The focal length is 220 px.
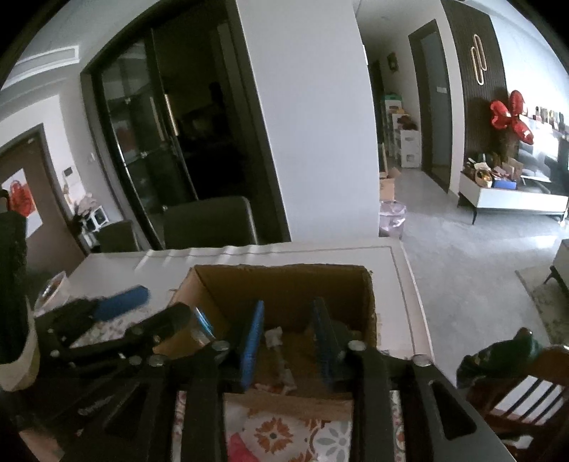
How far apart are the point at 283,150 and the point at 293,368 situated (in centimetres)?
111.3

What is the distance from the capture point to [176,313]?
0.13 m

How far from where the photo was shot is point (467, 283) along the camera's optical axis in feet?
3.55

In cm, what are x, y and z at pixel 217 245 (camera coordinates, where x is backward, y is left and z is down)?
(-65.4, 21.7, 0.1)

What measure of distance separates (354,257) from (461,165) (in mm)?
2114

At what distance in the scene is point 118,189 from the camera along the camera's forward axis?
1521 mm

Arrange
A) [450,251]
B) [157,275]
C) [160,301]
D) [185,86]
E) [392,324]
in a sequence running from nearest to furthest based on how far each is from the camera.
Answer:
[392,324] → [160,301] → [157,275] → [185,86] → [450,251]

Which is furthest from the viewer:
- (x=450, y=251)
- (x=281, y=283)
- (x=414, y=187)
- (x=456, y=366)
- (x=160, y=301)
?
(x=414, y=187)

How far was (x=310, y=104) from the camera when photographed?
96.6 cm

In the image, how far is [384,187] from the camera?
5.055 feet

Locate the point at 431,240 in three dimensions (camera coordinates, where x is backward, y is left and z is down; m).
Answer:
(-1.489, -1.145, -0.035)

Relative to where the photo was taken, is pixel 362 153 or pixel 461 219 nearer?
pixel 362 153

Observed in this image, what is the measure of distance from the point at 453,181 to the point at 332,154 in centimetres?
170.8

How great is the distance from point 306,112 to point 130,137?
4.697 ft

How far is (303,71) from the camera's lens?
0.86 m

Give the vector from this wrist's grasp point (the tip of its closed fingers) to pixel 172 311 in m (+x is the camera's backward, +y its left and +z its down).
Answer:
(0.002, 0.078, 0.008)

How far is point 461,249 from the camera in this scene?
1.32 metres

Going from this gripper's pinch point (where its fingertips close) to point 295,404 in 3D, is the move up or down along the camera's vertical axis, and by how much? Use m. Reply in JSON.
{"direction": "down", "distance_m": 0.093}

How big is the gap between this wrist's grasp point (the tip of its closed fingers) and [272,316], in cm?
20.3

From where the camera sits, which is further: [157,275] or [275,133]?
[275,133]

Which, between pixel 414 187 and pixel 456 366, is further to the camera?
pixel 414 187

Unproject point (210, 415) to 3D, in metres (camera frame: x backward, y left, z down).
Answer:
(-0.042, 0.020, 0.045)

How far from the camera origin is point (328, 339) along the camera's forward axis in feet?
0.27

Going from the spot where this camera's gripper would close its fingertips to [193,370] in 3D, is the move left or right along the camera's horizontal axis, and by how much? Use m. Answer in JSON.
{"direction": "left", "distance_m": 0.034}

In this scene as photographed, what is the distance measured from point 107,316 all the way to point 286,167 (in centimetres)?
119.5

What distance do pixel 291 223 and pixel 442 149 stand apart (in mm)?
2251

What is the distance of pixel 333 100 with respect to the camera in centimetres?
93.5
